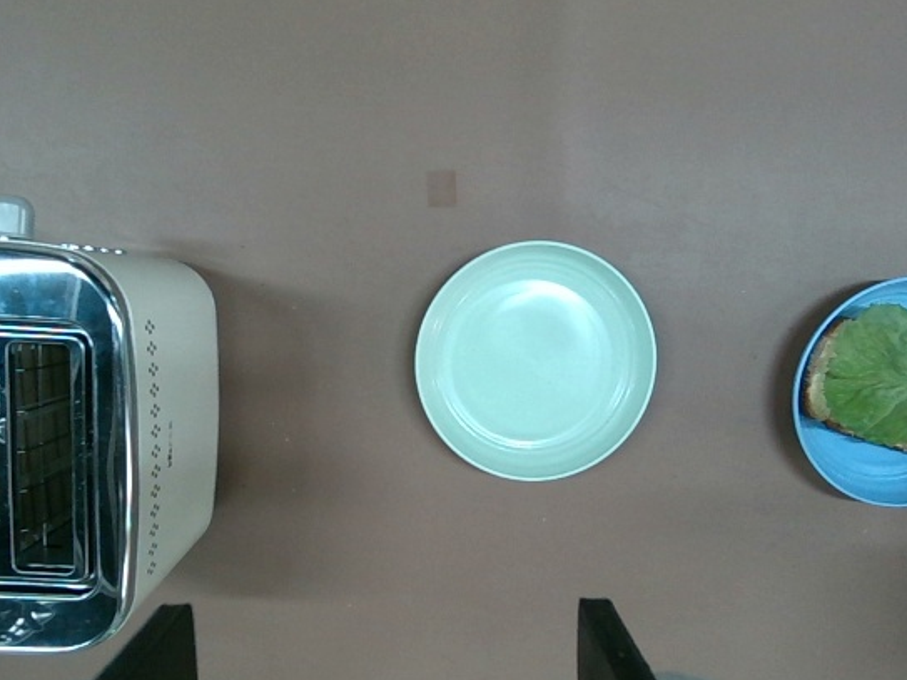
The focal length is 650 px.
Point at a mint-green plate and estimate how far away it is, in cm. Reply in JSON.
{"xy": [535, 355], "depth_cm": 54.8}
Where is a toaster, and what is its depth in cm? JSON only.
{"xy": [89, 343], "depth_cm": 36.9}
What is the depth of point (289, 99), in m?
0.526
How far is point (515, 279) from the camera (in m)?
0.534
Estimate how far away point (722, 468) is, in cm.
57.2
